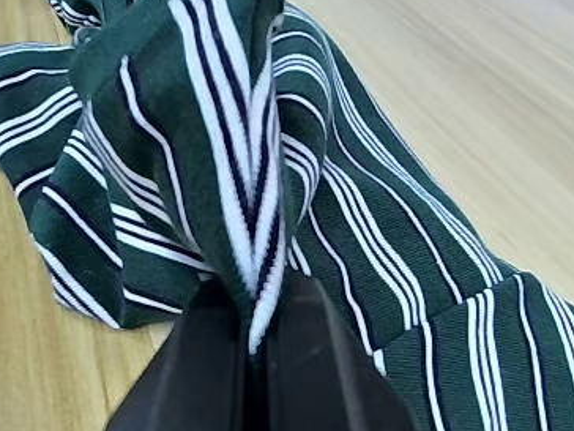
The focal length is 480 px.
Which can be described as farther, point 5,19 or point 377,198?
point 5,19

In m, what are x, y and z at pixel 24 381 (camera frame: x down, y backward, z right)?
(0.043, -0.123, -0.068)

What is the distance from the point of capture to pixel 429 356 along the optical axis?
13.3 centimetres

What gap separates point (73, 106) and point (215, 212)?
129 mm

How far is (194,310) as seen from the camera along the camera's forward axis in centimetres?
7.3

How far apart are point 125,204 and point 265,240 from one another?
69 mm

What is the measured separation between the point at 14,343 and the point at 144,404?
86mm

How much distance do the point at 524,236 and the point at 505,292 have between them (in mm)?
63

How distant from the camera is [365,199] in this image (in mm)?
167

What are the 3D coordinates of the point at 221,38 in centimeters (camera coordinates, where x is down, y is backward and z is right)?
(-3.1, -8.3, -1.1)

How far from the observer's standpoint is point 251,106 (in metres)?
0.082

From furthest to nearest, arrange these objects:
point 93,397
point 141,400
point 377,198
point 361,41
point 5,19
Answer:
point 361,41, point 5,19, point 377,198, point 93,397, point 141,400

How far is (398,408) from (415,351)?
7.5 cm

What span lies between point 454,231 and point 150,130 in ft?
0.381

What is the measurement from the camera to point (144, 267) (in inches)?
5.04

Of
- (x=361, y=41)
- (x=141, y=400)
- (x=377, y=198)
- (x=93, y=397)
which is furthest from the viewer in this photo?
(x=361, y=41)

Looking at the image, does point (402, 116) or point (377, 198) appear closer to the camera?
point (377, 198)

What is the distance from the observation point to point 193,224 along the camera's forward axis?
0.081 meters

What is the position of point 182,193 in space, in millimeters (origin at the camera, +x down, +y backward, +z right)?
(-4, -82, -18)

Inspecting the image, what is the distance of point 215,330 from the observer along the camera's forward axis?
7.0 centimetres

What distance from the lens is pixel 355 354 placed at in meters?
0.068

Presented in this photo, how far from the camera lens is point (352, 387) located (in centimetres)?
6.4

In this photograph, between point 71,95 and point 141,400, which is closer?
point 141,400
